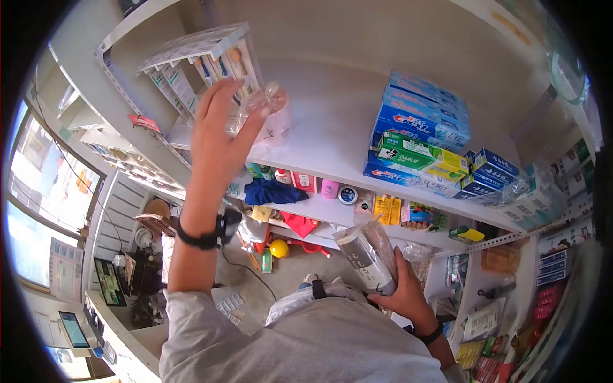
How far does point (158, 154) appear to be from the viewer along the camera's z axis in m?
1.21

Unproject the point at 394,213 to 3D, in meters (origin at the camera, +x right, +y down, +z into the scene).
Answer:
(0.339, 0.066, 0.727)

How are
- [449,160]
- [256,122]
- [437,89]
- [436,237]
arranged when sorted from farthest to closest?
[436,237] → [437,89] → [449,160] → [256,122]

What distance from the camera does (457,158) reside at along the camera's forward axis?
0.957 ft

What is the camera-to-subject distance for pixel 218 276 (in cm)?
173.6

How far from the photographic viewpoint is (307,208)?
2.462 feet

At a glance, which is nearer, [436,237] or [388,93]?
[388,93]

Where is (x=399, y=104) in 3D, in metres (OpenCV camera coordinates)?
(0.166, -0.170, 0.303)

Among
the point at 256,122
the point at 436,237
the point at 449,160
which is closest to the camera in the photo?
the point at 256,122

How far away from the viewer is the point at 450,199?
35.9 cm

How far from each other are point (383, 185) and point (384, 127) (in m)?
0.12

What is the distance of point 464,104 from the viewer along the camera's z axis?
312 mm

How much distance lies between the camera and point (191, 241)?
25.8 cm

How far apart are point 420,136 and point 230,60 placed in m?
0.42

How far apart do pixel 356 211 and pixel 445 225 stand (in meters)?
0.40

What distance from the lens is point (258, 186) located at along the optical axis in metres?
0.77

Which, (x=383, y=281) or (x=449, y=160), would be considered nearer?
(x=449, y=160)

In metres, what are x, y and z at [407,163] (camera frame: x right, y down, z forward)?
(0.183, -0.063, 0.329)

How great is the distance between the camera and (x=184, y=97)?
0.36 metres

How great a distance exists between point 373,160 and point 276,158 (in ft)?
0.68

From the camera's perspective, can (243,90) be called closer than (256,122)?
No

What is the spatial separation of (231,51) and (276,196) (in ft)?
1.75

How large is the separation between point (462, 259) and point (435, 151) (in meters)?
1.06
